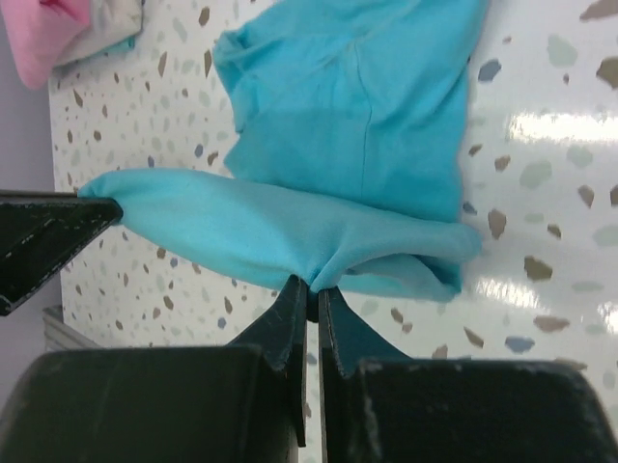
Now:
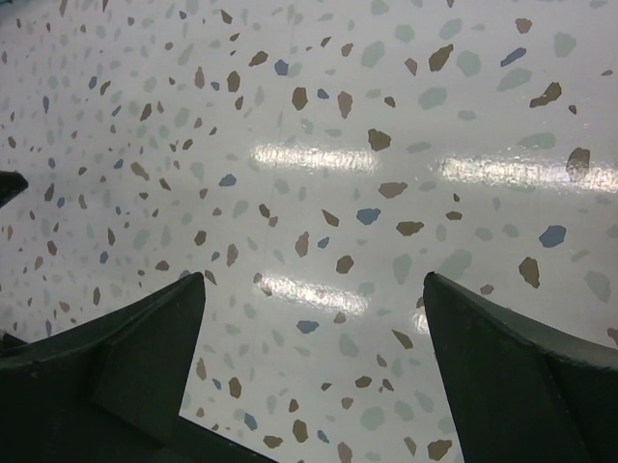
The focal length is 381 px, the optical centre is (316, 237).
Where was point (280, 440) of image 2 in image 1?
out of view
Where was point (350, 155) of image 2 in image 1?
[500, 280]
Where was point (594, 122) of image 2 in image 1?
out of view
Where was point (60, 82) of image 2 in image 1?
[164, 145]
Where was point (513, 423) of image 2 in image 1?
on the gripper
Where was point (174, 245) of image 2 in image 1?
hidden
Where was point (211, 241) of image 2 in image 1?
hidden
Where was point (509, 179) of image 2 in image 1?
out of view
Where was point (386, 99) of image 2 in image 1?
[550, 228]
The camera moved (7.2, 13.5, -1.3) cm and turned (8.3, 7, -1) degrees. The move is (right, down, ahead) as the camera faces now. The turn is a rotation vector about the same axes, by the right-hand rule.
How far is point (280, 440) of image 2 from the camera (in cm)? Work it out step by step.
In image 1: out of view, so can't triangulate
Depth ≈ 32.2 cm
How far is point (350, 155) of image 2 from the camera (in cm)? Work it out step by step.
In image 1: (500, 280)
Lens distortion: small
Without the rotation = (500, 280) rotated by (-8.3, -7, 1) degrees = (448, 336)
Parallax in y = 336 − 155 = 181 px
Pixels from centre = 336 − 237 = 99 px
Depth = (focal length × move down − pixels from centre × move ahead) / parallax = (381 × 13.5 − 99 × (-1.3)) / 181 = (5143.5 − (-128.7)) / 181 = 5272.2 / 181 = 29.1 cm
